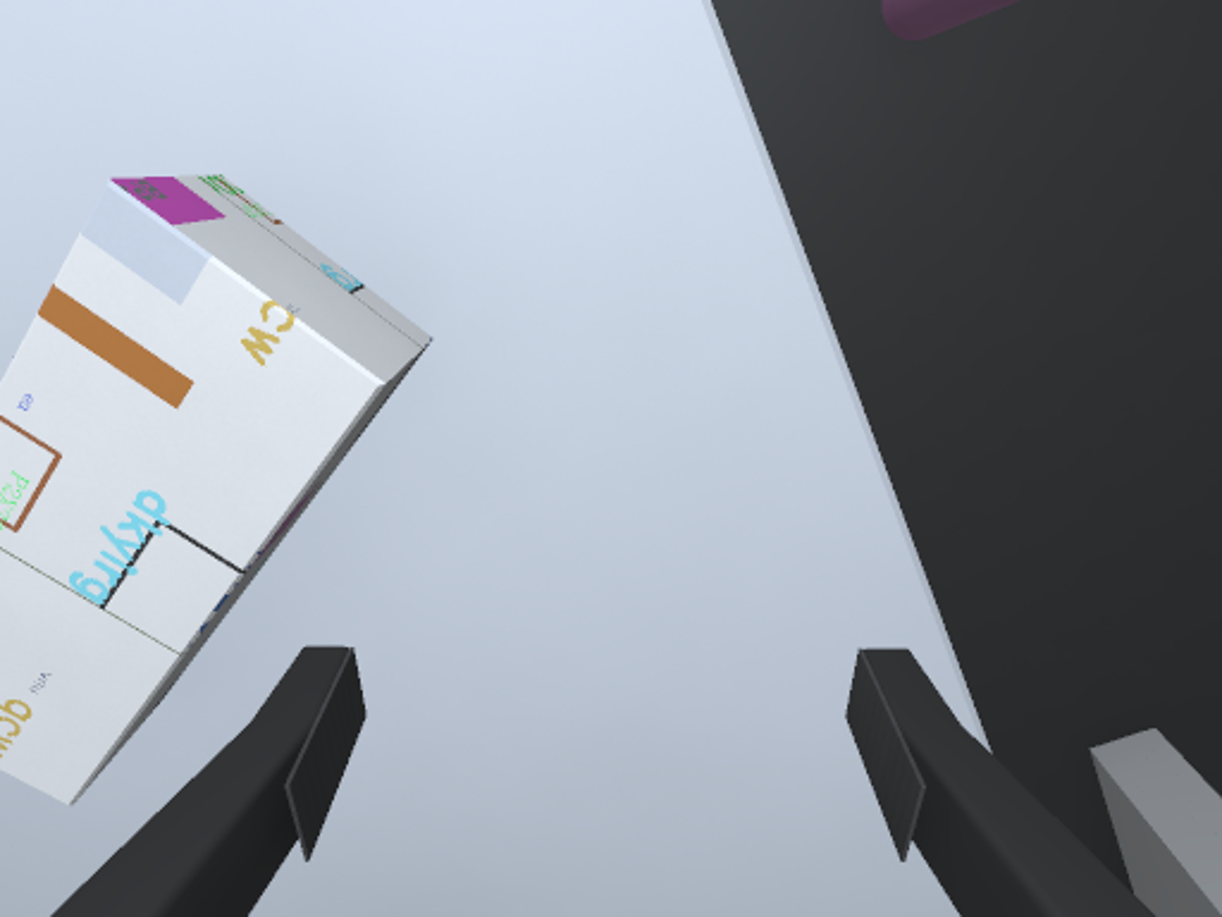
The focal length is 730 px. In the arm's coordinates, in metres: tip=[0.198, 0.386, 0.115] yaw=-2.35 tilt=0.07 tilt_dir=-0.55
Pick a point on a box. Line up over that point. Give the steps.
Box: pixel (165, 452)
Going straight down, the gripper lands at: (609, 572)
Error right in the picture ≈ -0.082 m
Error up in the picture ≈ 0.048 m
Picture right, in the arm's axes = (cos(yaw), sin(yaw)) = (cos(-2.35), sin(-2.35)) = (-0.703, -0.711)
Picture up, in the arm's axes = (-sin(yaw), cos(yaw)) = (0.711, -0.703)
Move = error right * picture right + error up * picture up = -0.082 * (-0.703, -0.711) + 0.048 * (0.711, -0.703) = (0.092, 0.025) m
Target = tip + move = (0.198, 0.386) + (0.092, 0.025) = (0.290, 0.411) m
Length of the move = sqrt(0.092^2 + 0.025^2) = 0.095 m
Lined up already (within 0.02 m)? 0.095 >= 0.02, so no
